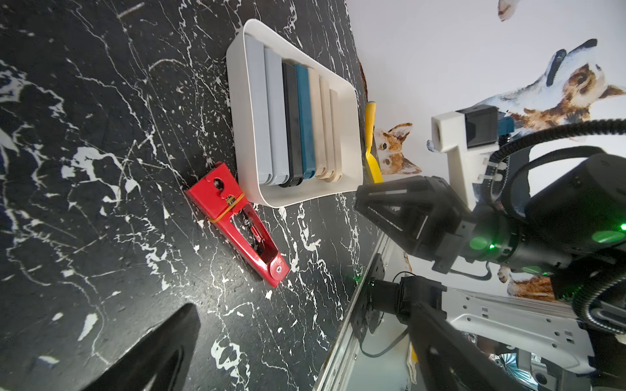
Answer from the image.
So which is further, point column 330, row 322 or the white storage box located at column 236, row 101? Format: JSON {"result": "point column 330, row 322"}
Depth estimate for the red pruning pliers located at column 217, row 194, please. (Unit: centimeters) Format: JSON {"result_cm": 20.5}
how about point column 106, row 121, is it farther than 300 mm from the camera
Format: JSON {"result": false}
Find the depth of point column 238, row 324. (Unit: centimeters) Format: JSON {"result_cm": 23.7}
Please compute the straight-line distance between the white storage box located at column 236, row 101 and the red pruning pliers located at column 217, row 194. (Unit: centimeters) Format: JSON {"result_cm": 9.6}
